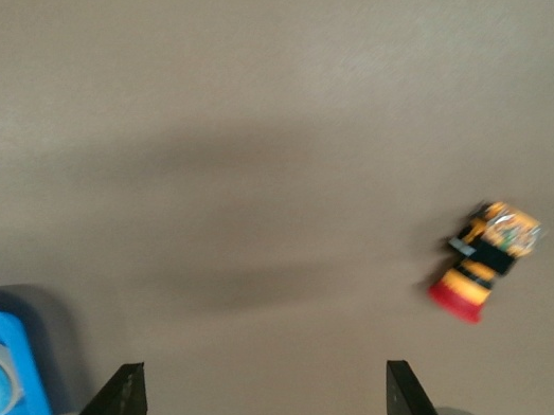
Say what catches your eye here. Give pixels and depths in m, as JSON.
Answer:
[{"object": "small orange-and-red switch", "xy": [485, 255], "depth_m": 0.247}]

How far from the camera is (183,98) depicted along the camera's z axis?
0.875ft

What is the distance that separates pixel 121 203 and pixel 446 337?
0.251 m

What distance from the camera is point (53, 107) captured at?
0.901ft

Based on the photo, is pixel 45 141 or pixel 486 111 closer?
pixel 486 111

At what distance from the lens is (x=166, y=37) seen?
25.8cm

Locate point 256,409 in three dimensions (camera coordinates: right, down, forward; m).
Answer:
(-0.016, 0.160, 0.319)

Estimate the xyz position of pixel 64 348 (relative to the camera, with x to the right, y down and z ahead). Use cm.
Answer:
(-16.5, 11.0, 31.9)

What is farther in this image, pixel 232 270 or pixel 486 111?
pixel 232 270

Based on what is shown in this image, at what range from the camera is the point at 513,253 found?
0.803 feet

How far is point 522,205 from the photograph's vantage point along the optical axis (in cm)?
26.4

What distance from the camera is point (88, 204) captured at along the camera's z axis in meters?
0.289

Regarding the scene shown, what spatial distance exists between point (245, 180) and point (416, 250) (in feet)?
0.414

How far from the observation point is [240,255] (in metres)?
0.289

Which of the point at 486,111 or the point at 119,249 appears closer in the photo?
the point at 486,111

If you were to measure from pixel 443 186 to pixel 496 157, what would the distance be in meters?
0.038

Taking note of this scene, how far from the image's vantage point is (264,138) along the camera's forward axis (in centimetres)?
26.9

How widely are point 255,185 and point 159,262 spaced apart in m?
0.090
